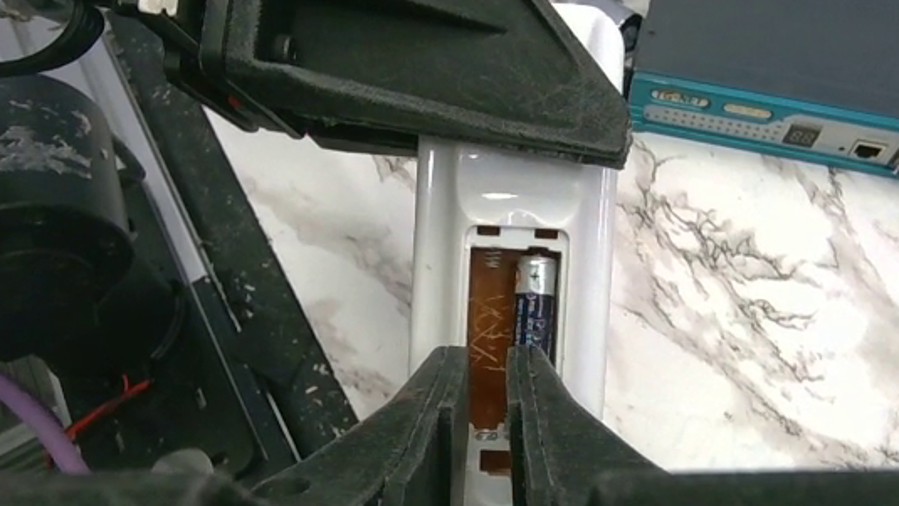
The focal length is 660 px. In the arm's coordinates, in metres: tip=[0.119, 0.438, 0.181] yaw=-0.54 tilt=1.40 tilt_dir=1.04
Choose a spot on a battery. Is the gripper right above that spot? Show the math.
Battery: pixel (538, 271)
Spot straight below the gripper: (490, 374)
Error right in the image ≈ 0.011 m
Error up in the image ≈ 0.020 m
Image right, in the arm's axes = (cos(yaw), sin(yaw)) = (cos(-0.54), sin(-0.54)) = (0.858, -0.514)
Image up, in the arm's axes = (-sin(yaw), cos(yaw)) = (0.514, 0.858)
Move = error right × image right + error up × image up = 0.011 × (0.858, -0.514) + 0.020 × (0.514, 0.858) = (0.020, 0.012) m
Target = tip + move = (0.119, 0.438) + (0.020, 0.012) = (0.139, 0.450) m
Length of the move = √(0.020² + 0.012²) = 0.023 m
Lined up (within 0.02 m)? 0.023 ≥ 0.02, so no
